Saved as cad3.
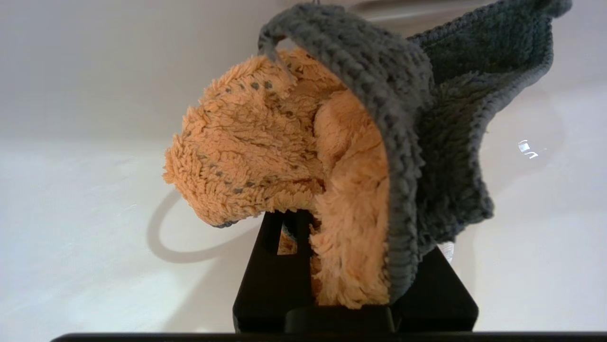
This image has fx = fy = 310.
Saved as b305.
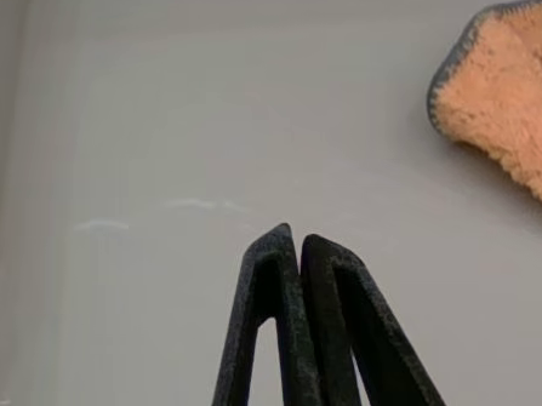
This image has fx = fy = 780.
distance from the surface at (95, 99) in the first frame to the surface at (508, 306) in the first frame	0.274 meters
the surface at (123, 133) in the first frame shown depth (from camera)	0.173 meters
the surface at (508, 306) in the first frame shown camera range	0.190 meters
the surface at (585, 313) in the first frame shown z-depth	0.190 meters
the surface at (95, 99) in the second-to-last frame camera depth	0.169 meters
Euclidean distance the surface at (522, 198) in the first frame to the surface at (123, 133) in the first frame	0.242 meters
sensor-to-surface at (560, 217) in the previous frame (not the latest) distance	0.188 meters
